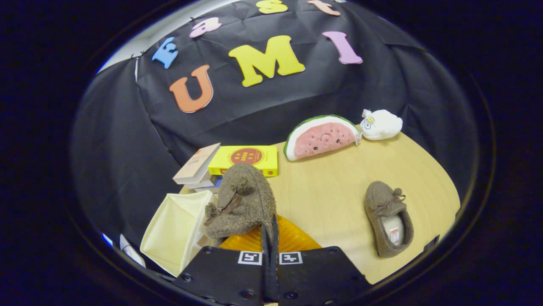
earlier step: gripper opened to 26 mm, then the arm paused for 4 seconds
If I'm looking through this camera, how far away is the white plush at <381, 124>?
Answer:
409 mm
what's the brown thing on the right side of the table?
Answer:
a brown shoe with a bow
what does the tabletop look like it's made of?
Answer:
it looks like light-colored wood or a wood laminate.
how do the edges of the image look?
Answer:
dark, with a round fisheye vignette
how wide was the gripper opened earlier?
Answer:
26 mm
